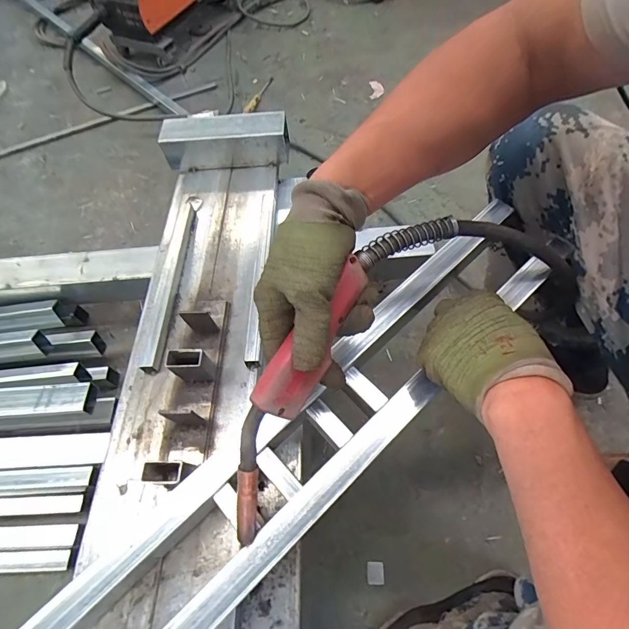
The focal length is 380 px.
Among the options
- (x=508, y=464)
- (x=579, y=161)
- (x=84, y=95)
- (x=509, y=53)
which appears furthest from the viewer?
(x=84, y=95)

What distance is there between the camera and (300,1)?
143.6 centimetres

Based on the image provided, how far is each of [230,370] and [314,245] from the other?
240 millimetres

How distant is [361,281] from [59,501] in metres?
0.666

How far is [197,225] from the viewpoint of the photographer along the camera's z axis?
23.15 inches

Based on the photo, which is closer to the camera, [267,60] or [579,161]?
[579,161]

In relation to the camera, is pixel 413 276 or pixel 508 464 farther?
pixel 413 276

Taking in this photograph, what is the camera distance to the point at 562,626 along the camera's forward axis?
203 millimetres

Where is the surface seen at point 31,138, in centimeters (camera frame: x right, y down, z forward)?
(-83.4, -51.8, 111.5)

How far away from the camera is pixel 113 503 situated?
1.345 ft

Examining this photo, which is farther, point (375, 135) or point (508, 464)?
point (375, 135)

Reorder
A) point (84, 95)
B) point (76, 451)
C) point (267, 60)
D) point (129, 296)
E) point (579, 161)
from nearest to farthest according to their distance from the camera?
point (579, 161), point (76, 451), point (129, 296), point (84, 95), point (267, 60)

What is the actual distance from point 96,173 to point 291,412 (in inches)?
42.16

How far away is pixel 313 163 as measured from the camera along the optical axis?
103.1 cm

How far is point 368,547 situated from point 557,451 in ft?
1.595

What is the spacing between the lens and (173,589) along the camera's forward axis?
0.363m

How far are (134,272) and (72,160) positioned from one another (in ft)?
2.049

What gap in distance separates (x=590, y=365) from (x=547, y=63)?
1.709 feet

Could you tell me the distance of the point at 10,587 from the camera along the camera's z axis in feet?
2.011

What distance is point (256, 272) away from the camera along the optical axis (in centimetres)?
52.4

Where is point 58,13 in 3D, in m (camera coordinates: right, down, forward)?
(-0.883, -1.038, 1.302)

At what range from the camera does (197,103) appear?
1.224 m

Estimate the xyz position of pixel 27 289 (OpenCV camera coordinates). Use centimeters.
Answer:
(-55.2, -4.7, 72.7)
